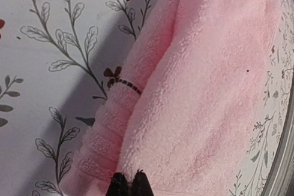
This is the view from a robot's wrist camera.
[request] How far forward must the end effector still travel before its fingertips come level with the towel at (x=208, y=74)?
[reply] 2.8 inches
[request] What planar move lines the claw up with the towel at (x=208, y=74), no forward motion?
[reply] right: 2.3 inches, then up: 1.0 inches
